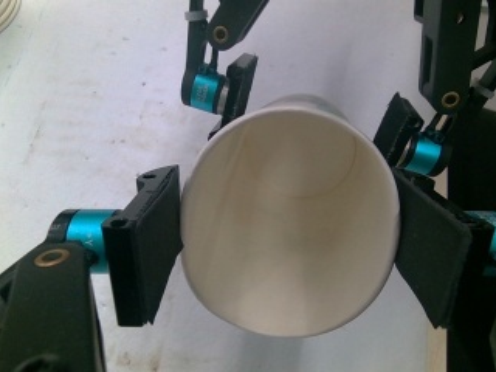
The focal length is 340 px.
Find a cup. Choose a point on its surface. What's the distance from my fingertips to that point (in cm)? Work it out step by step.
Where the fingertips would meet: at (280, 207), depth ≈ 11.4 cm
Cup: at (315, 282), depth ≈ 10.0 cm
Ahead = object depth − fingertip depth = 10.0 − 11.4 = -1.4 cm
Right of the fingertips ≈ 0.9 cm
Down from the fingertips ≈ 2.1 cm
Total distance = √(ahead² + right² + down²) = √((-1.4)² + 0.9² + 2.1²) = 2.7 cm
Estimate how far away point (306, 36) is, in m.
0.246
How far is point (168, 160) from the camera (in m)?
0.218
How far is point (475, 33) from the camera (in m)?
0.096
